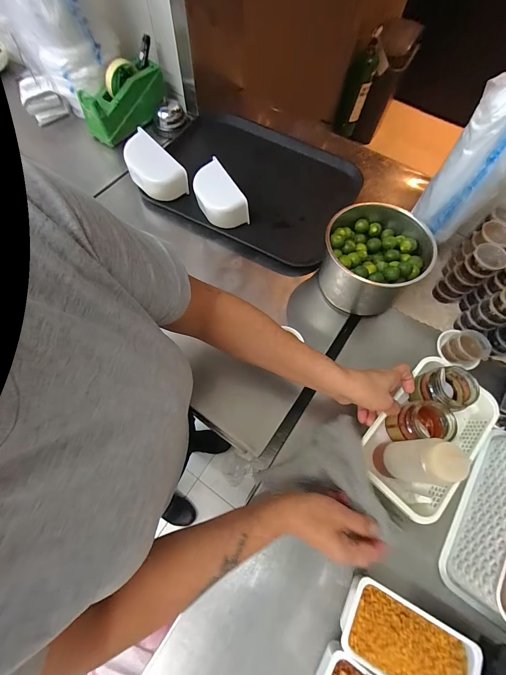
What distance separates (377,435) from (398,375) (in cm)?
10.9

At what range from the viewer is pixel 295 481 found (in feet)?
1.334

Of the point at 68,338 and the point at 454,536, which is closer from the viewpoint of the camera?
the point at 68,338

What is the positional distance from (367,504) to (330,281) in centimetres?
34.8

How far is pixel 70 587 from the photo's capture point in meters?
0.184

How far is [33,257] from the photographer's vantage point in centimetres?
17.5

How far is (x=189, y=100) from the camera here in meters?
0.770

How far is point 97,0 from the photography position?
630mm

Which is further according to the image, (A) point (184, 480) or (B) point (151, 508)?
(A) point (184, 480)

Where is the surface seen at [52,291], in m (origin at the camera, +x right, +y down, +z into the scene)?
(-0.132, -0.031, 0.187)

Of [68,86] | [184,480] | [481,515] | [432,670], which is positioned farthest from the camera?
[184,480]

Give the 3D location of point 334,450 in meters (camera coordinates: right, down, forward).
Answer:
(0.117, 0.164, 0.413)

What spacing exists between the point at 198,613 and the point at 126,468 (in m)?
0.293

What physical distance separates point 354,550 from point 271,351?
24.7cm

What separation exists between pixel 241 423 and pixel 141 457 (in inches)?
9.63

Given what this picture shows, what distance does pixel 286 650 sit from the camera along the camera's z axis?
0.363 m

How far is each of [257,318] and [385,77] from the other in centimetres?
240.9

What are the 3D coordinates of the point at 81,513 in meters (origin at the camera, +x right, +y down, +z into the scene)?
(-0.121, 0.124, 0.200)

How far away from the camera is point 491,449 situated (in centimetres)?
44.6

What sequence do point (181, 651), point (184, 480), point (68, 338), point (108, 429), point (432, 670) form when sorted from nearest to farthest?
1. point (68, 338)
2. point (108, 429)
3. point (432, 670)
4. point (181, 651)
5. point (184, 480)

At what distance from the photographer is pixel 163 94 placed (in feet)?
2.329

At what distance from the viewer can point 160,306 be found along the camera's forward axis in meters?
0.287

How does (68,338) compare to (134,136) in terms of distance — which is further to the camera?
(134,136)
